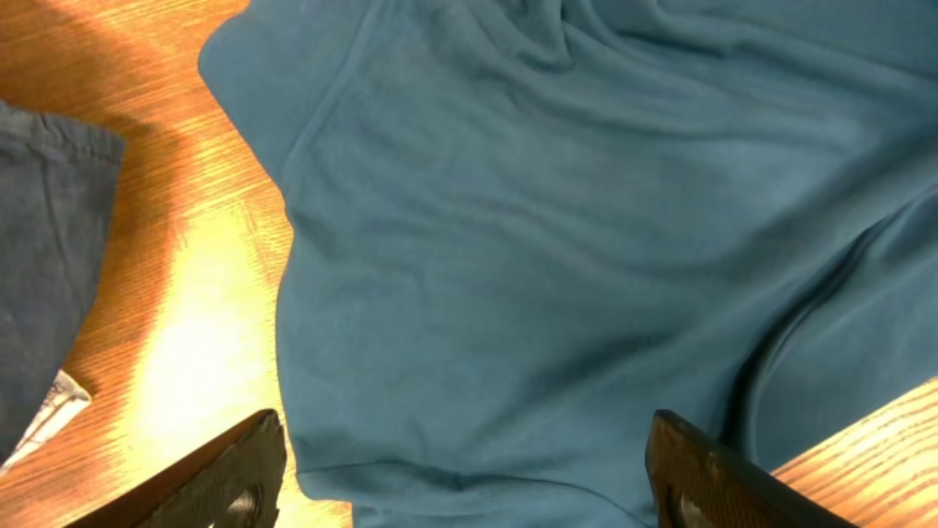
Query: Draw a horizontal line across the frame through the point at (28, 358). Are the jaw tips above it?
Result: no
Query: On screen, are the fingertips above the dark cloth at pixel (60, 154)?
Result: no
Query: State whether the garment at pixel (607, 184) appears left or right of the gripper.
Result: right
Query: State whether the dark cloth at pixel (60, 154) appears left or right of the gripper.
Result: left
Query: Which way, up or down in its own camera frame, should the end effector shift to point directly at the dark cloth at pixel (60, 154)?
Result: up
